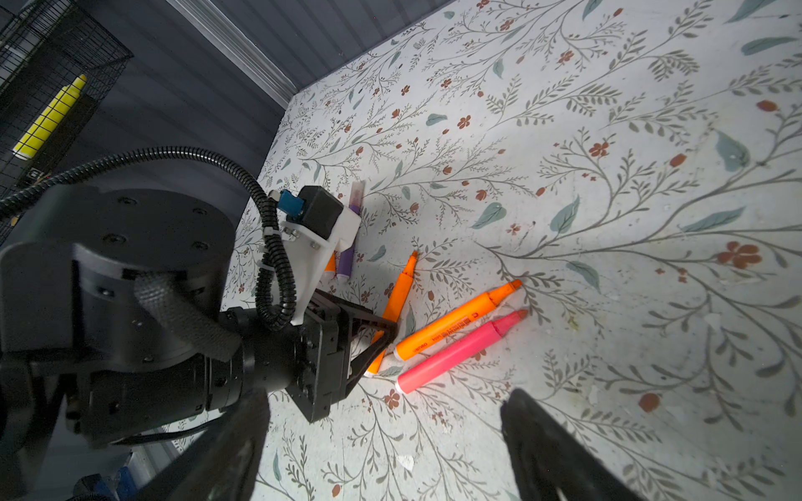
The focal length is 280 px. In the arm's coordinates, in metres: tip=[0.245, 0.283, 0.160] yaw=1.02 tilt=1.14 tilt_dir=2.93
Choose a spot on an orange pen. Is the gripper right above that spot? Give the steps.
Orange pen: at (486, 303)
Spot straight below the gripper: (509, 418)
Gap right in the picture ≈ 0.003 m
Gap up in the picture ≈ 0.073 m
Picture right, in the arm's axes = (cos(yaw), sin(yaw)) = (cos(1.02), sin(1.02)) = (0.523, 0.852)
Picture up, in the arm's axes = (-sin(yaw), cos(yaw)) = (-0.852, 0.523)
Move = gap right × picture right + gap up × picture up = 0.003 × (0.523, 0.852) + 0.073 × (-0.852, 0.523) = (-0.061, 0.041) m
New position = tip + move = (0.245, 0.283) + (-0.061, 0.041) = (0.184, 0.324) m
Distance to move = √((-0.061)² + 0.041²) = 0.073 m
Lined up (within 0.02 m)? 0.073 ≥ 0.02, so no
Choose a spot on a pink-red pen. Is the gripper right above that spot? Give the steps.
Pink-red pen: at (491, 332)
Spot straight below the gripper: (509, 418)
Gap right in the picture ≈ 0.003 m
Gap up in the picture ≈ 0.052 m
Picture right, in the arm's axes = (cos(yaw), sin(yaw)) = (cos(1.02), sin(1.02)) = (0.523, 0.852)
Picture up, in the arm's axes = (-sin(yaw), cos(yaw)) = (-0.852, 0.523)
Move = gap right × picture right + gap up × picture up = 0.003 × (0.523, 0.852) + 0.052 × (-0.852, 0.523) = (-0.043, 0.030) m
New position = tip + move = (0.245, 0.283) + (-0.043, 0.030) = (0.202, 0.313) m
Distance to move = √((-0.043)² + 0.030²) = 0.052 m
Lined up (within 0.02 m)? 0.052 ≥ 0.02, so no
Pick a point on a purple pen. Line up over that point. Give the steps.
Purple pen: at (357, 188)
Spot straight below the gripper: (509, 418)
Gap right in the picture ≈ -0.140 m
Gap up in the picture ≈ 0.264 m
Picture right, in the arm's axes = (cos(yaw), sin(yaw)) = (cos(1.02), sin(1.02)) = (0.523, 0.852)
Picture up, in the arm's axes = (-sin(yaw), cos(yaw)) = (-0.852, 0.523)
Move = gap right × picture right + gap up × picture up = -0.140 × (0.523, 0.852) + 0.264 × (-0.852, 0.523) = (-0.298, 0.019) m
New position = tip + move = (0.245, 0.283) + (-0.298, 0.019) = (-0.053, 0.302) m
Distance to move = √((-0.298)² + 0.019²) = 0.299 m
Lined up to begin with (within 0.02 m)? 0.299 ≥ 0.02, so no
